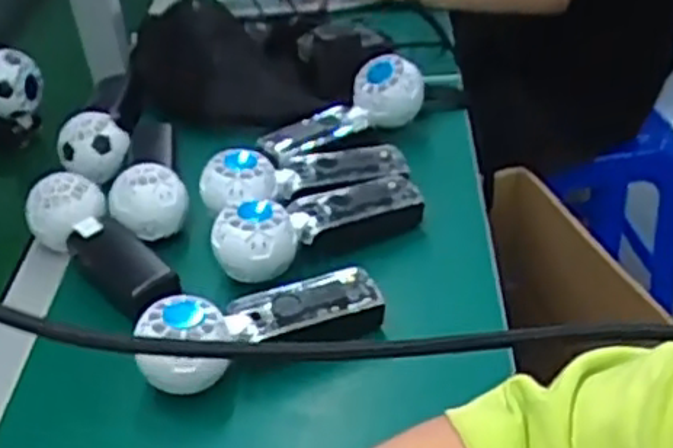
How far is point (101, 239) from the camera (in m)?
0.643
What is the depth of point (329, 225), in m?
0.631
